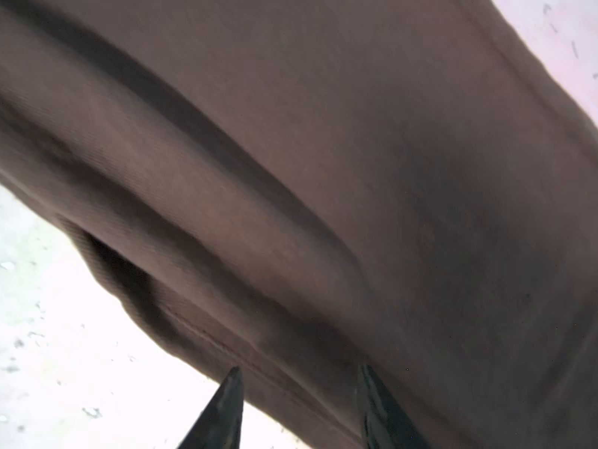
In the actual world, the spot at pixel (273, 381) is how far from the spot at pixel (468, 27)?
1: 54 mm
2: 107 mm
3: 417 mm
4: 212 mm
4
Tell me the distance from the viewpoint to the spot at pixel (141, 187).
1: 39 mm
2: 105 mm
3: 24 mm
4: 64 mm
2
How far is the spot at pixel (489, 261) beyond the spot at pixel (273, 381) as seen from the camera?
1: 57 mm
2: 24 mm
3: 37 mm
2
